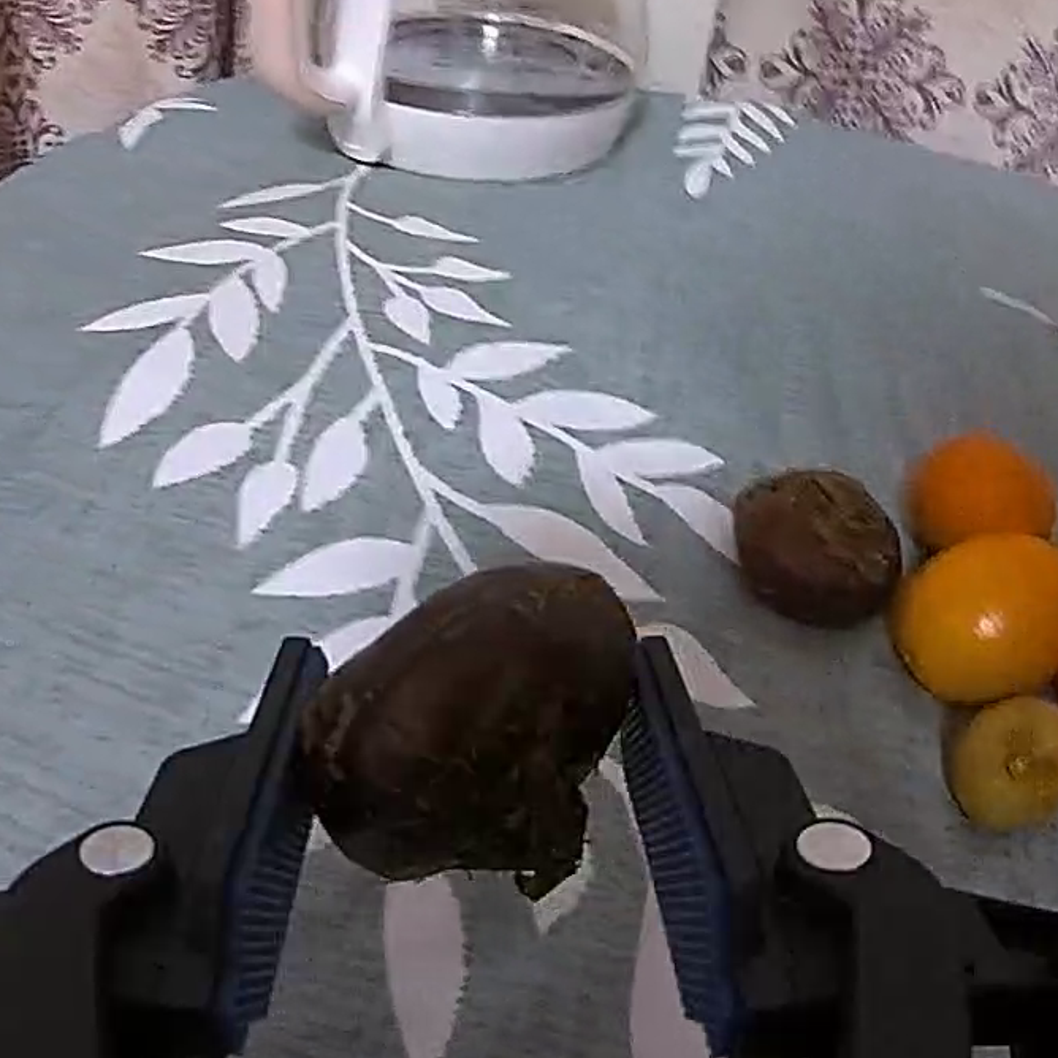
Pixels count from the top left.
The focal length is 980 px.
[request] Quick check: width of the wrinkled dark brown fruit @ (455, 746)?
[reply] 33 mm.
